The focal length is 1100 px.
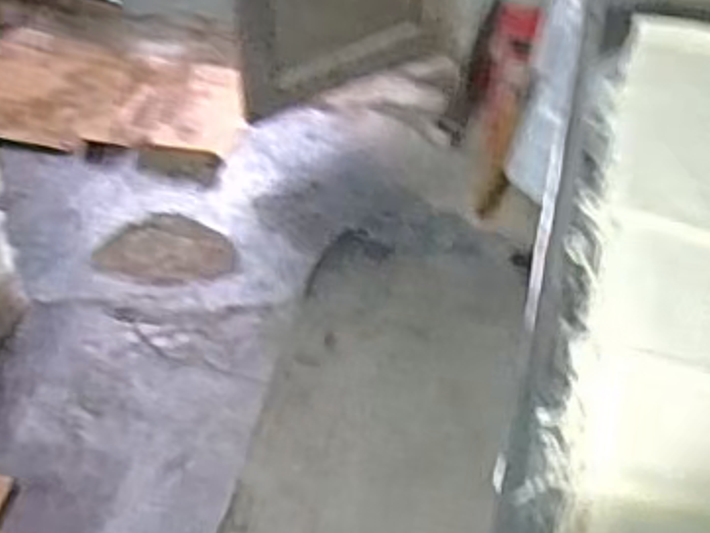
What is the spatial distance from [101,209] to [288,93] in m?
0.419

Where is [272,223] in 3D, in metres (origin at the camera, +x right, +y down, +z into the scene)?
(-0.154, -0.082, 2.137)

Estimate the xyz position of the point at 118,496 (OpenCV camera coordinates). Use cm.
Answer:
(-34.8, 34.4, 168.4)

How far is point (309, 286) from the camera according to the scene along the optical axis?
197.7 centimetres

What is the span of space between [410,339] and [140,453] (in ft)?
1.536

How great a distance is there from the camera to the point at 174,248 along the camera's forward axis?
2.071 metres

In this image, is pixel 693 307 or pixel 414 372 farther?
pixel 414 372

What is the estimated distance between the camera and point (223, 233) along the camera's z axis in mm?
2109

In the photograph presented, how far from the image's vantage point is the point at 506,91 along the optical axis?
2166 millimetres

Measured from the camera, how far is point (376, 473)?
1658 mm

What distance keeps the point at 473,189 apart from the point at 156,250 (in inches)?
25.12

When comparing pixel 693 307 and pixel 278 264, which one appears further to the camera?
pixel 278 264

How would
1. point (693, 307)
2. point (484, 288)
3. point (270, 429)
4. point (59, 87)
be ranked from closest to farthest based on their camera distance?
point (693, 307) → point (270, 429) → point (484, 288) → point (59, 87)

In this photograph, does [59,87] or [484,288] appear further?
[59,87]

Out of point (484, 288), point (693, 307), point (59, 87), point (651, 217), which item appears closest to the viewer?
point (693, 307)

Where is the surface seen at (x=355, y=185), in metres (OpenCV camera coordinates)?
(0.003, -0.160, 2.217)

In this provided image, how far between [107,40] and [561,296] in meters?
1.781

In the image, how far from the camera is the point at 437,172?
2.233m

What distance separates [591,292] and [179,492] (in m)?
0.940

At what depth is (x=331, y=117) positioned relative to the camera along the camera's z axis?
2317 mm

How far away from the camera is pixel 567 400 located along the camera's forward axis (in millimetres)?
837

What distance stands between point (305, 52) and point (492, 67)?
0.366 m

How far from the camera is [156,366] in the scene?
6.056ft
